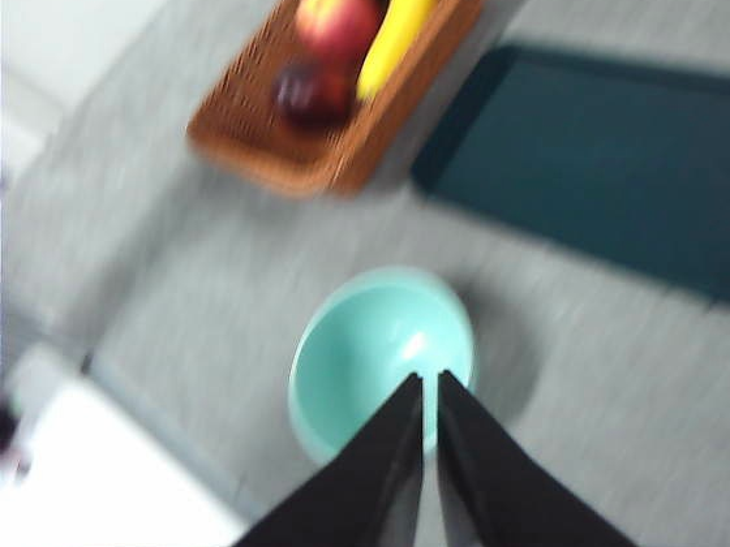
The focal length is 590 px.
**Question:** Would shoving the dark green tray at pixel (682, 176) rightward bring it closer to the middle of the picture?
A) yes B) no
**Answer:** B

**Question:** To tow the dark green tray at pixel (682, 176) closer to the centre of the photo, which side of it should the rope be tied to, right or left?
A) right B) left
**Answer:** B

